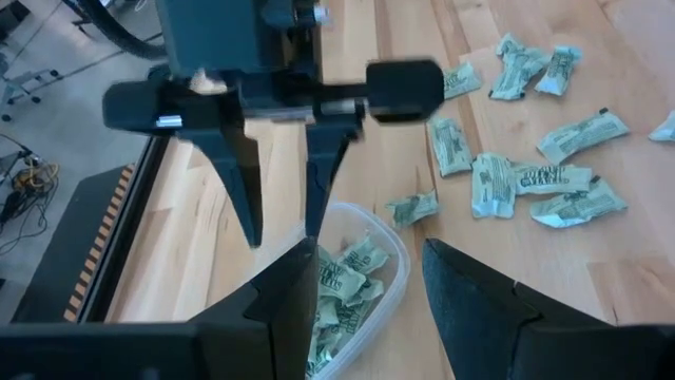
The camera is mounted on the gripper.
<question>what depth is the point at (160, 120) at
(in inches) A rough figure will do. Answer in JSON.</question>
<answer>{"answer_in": 7}</answer>
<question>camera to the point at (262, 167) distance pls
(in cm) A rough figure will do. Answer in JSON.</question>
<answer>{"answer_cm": 39}</answer>
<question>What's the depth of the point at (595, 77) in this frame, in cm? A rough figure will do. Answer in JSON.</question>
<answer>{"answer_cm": 29}</answer>
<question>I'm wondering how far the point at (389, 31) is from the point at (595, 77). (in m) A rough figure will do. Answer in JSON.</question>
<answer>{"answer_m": 0.23}</answer>
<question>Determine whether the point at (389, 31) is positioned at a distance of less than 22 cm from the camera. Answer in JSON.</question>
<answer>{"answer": false}</answer>
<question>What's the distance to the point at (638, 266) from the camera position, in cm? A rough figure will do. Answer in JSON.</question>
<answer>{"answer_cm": 21}</answer>
